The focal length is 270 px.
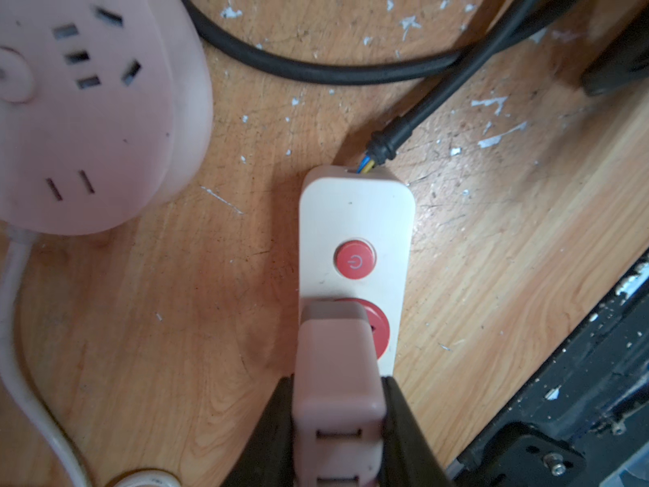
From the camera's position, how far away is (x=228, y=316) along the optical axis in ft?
0.501

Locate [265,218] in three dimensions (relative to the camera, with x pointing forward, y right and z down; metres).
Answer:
(0.134, -0.029, -0.012)

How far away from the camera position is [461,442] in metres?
0.195

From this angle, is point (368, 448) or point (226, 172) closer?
point (368, 448)

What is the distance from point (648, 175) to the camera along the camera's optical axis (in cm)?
13.1

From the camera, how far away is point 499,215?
0.449 feet

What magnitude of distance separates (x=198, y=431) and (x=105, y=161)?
0.164 m

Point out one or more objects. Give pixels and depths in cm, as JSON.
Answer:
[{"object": "round pink socket", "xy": [58, 110], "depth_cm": 9.0}, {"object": "pink plug", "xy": [338, 366], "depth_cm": 8.2}, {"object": "red power button", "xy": [355, 260], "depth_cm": 10.7}]

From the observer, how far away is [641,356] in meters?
0.173

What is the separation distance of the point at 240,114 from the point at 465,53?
9.6 cm

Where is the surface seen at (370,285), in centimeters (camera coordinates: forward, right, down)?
(11.3, 1.9, 1.6)

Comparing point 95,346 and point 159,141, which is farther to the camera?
point 95,346

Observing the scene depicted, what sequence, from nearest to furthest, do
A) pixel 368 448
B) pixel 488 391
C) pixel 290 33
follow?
pixel 368 448 < pixel 290 33 < pixel 488 391

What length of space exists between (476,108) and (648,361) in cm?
20.4

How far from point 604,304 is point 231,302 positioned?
0.718ft

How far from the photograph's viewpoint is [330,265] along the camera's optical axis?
0.363ft

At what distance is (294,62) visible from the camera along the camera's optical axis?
10.8cm

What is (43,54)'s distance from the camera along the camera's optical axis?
0.276 ft
